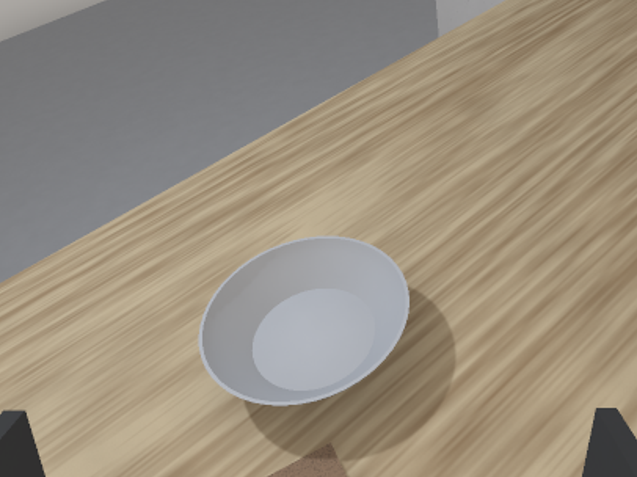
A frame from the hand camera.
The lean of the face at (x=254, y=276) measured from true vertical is 39 deg.
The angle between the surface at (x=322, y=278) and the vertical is 45 deg.
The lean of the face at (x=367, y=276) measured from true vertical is 43 deg.
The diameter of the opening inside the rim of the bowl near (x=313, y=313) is 4.6 inches.
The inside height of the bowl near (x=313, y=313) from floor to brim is 1.0 inches.
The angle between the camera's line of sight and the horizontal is 40 deg.
